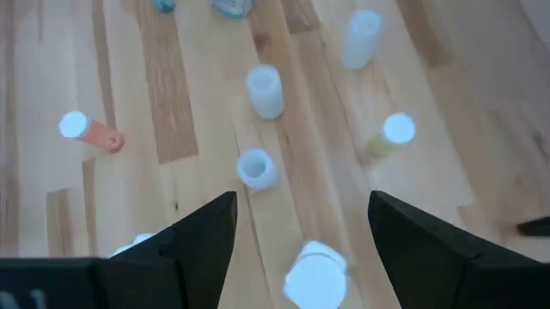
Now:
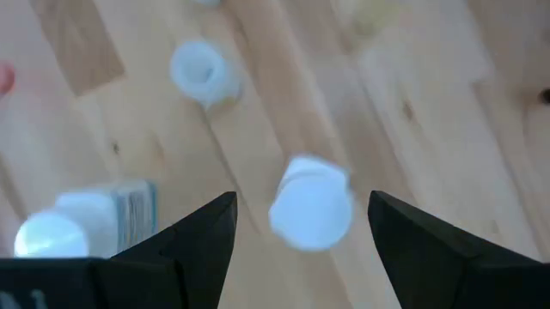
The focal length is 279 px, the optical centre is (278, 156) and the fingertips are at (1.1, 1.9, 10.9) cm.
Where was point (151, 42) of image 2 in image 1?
[222, 137]
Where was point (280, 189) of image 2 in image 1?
[296, 263]
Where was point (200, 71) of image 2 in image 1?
[256, 169]
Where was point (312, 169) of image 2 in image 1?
[322, 252]
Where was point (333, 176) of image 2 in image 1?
[337, 259]
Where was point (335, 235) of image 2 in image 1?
[331, 306]
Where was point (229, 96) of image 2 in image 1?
[270, 186]
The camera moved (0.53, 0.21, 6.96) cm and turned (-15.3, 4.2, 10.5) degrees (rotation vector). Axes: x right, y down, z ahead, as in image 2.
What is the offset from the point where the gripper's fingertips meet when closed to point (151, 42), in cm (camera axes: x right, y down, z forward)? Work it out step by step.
In image 1: (222, 137)
Lens distortion: small
Corrected for the turn = (222, 137) rotated by (15.3, -4.2, -10.5) degrees = (187, 72)
Parallax in x = 187 − 151 = 36 px
Pixels from centre = 187 − 278 = -91 px
Depth = (focal length × move right − pixels from centre × move ahead) ÷ parallax = (279 × 0.53 − (-91) × 6.96) ÷ 36 = (147.87 − (-633.36)) ÷ 36 = 781.23 ÷ 36 = 21.7 cm
Right of the camera ≈ -10.0 cm
Down from the camera ≈ -9.0 cm
Offset = (right, down, depth) − fingertips = (-10.0, -9.0, 21.7) − (1.1, 1.9, 10.9) = (-11.1, -10.9, 10.8) cm
Between the fingers? no
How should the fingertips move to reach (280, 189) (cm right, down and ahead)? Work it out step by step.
In image 1: (296, 263)
Lens distortion: small
Corrected for the turn = (296, 263) rotated by (15.3, -4.2, -10.5) degrees = (286, 181)
Parallax in y = 181 − 189 = -8 px, too small to triangulate
Estimated depth ≈ 15.5 cm
Right of the camera = (x − centre x) × depth ÷ focal length = (280 − 278) × 15.5 ÷ 279 = 0.1 cm
Down from the camera = (y − centre y) × depth ÷ focal length = (189 − 156) × 15.5 ÷ 279 = 1.8 cm
Offset = (right, down, depth) − fingertips = (0.1, 1.8, 15.5) − (1.1, 1.9, 10.9) = (-1.0, -0.1, 4.6) cm
Between the fingers? no
